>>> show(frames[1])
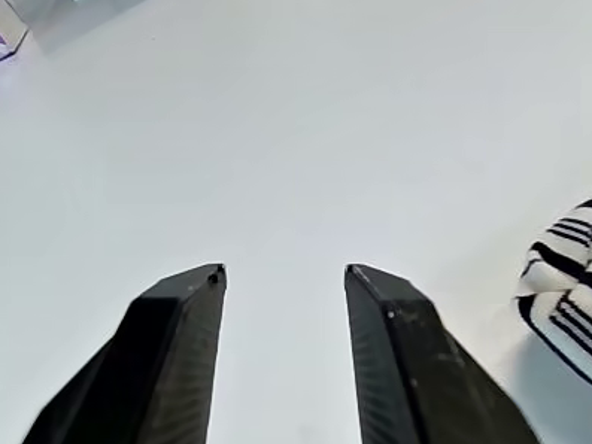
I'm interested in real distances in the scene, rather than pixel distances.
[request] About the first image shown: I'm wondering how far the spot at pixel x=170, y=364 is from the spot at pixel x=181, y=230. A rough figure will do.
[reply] 15 centimetres.
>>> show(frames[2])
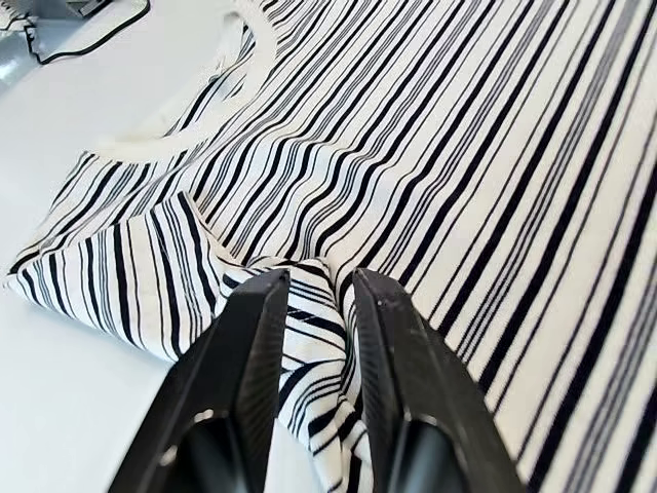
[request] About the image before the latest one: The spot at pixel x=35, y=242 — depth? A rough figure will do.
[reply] 24 centimetres.
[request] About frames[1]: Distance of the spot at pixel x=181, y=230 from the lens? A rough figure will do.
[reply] 21 centimetres.
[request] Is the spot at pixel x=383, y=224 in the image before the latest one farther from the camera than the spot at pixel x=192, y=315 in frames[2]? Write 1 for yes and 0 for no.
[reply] 1
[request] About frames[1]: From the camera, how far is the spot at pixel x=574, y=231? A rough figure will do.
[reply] 13 centimetres.
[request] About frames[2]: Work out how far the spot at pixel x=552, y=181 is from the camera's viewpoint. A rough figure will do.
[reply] 13 centimetres.
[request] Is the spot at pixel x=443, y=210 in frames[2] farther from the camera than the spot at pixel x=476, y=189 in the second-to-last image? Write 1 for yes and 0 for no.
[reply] 0
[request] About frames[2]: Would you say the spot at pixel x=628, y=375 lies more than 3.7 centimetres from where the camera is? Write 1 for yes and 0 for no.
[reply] 1
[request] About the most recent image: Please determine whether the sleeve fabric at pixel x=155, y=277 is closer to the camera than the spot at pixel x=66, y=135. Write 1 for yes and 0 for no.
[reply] 1
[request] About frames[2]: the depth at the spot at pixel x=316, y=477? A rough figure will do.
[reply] 10 centimetres.
